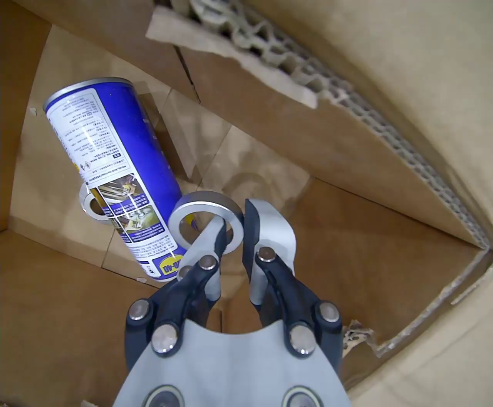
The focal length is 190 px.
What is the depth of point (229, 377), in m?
0.050
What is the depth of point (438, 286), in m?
0.086
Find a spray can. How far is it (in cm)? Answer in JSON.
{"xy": [114, 162], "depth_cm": 12.7}
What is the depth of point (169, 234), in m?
0.155
